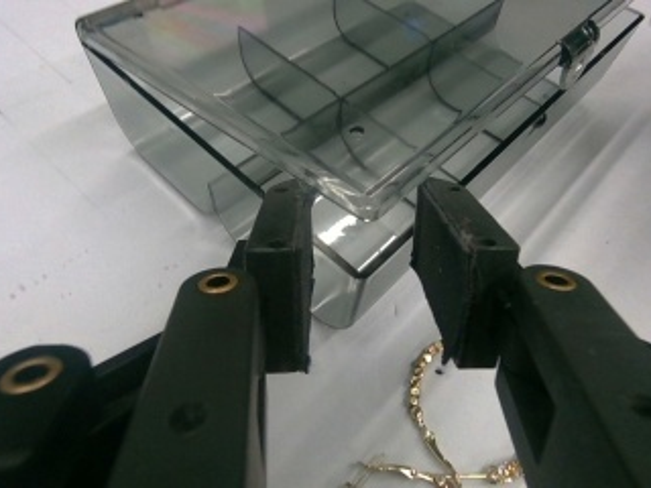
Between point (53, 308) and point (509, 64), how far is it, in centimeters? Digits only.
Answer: 23.0
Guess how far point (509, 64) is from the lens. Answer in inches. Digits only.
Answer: 8.9
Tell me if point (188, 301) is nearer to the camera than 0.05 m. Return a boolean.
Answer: False
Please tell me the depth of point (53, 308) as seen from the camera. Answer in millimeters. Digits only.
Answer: 139
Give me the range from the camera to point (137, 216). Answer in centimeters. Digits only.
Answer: 16.0
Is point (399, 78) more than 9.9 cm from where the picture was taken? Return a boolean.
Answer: True
